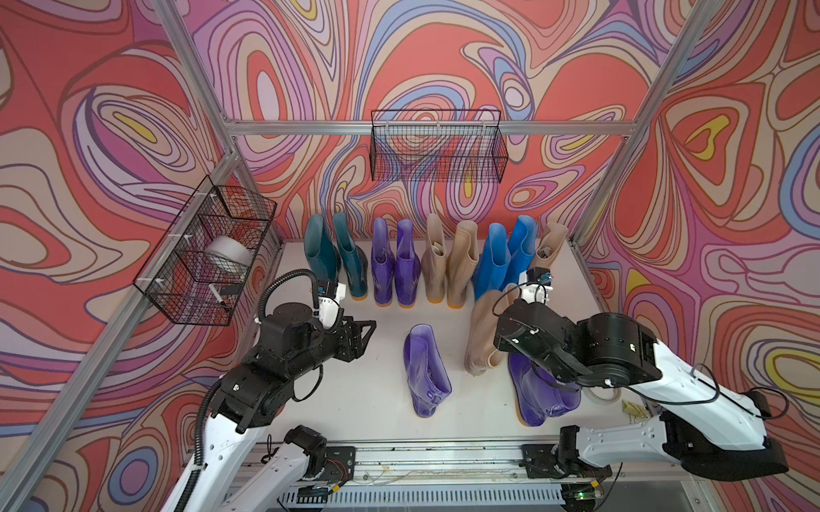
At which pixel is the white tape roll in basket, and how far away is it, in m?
(227, 247), 0.749 m
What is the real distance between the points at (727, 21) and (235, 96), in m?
1.172
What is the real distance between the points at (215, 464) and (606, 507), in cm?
78.7
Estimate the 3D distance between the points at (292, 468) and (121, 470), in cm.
32.3
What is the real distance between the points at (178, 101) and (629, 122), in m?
1.207
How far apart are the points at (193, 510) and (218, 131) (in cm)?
90.4
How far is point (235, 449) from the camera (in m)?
0.401
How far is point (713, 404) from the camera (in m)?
0.379
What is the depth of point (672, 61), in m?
0.778
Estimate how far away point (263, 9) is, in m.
0.725
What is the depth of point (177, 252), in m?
0.679
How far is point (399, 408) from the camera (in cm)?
83.4
